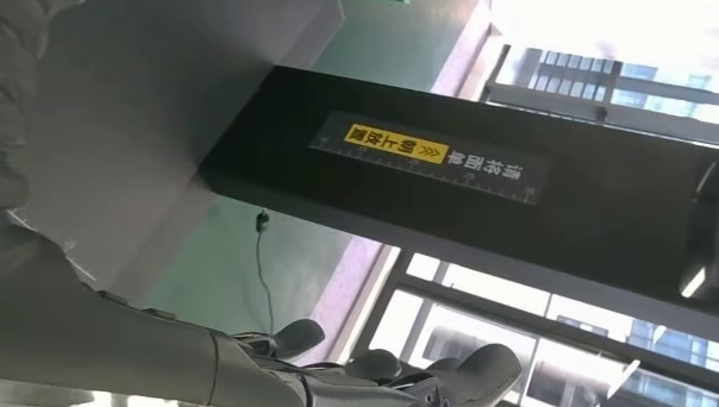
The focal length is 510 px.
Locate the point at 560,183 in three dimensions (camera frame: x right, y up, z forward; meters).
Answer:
(0.146, 0.014, 0.368)

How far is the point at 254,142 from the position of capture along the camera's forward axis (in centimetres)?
44.9

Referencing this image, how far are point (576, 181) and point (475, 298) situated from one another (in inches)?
101.83

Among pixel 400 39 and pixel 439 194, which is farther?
pixel 400 39

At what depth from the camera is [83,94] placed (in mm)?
335

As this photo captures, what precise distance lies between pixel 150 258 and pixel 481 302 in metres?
2.612

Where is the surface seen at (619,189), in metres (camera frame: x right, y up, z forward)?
(0.184, 0.010, 0.354)

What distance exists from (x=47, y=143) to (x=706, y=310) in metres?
0.414

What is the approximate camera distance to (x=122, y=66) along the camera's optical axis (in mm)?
355

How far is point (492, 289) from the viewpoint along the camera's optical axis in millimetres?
2855

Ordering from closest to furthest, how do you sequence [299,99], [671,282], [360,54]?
[671,282]
[299,99]
[360,54]

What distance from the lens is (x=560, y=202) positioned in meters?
0.361

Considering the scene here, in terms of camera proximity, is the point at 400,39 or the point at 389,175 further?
the point at 400,39

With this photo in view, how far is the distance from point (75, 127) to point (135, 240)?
3.94 inches

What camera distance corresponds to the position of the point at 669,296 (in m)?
0.308

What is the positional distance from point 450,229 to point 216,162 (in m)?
0.208

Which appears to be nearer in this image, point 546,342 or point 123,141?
point 123,141

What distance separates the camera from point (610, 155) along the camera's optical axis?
372 mm

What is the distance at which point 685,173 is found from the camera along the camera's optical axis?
0.350 meters

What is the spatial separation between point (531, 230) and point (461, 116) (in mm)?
117

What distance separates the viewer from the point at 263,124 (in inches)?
18.11

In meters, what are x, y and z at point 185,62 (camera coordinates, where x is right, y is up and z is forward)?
(-0.133, 0.108, 0.404)

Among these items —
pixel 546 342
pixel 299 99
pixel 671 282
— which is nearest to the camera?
pixel 671 282
